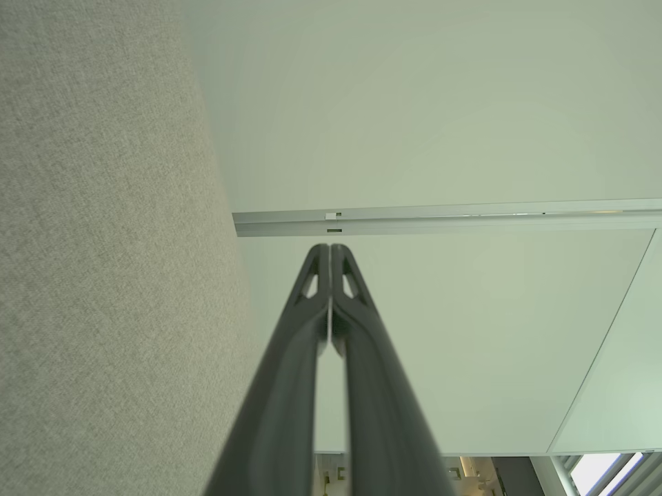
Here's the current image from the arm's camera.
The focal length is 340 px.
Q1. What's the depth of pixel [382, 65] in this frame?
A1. 594 millimeters.

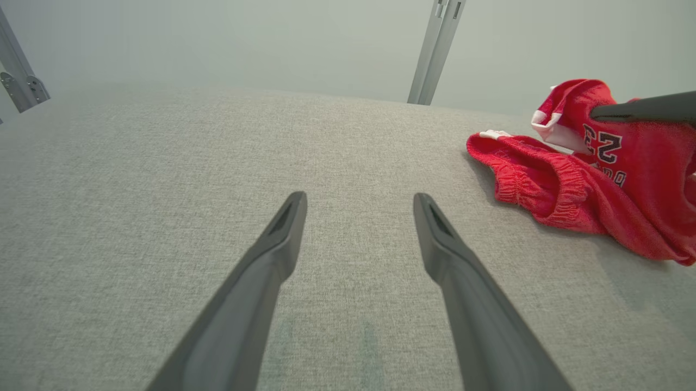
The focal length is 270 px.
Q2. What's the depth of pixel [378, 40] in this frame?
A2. 639 millimeters.

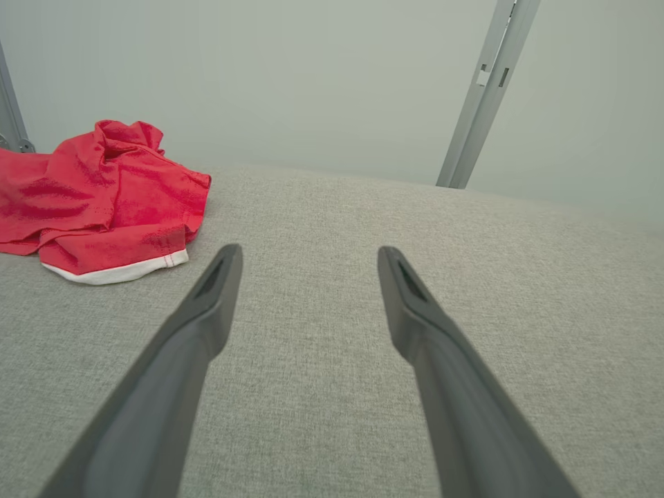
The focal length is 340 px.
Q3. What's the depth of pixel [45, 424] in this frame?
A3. 158 millimeters.

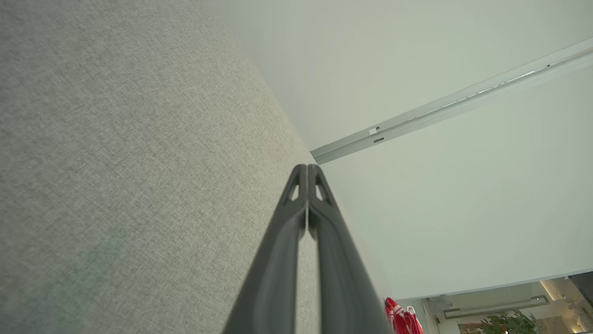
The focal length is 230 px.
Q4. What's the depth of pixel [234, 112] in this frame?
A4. 270 millimeters.

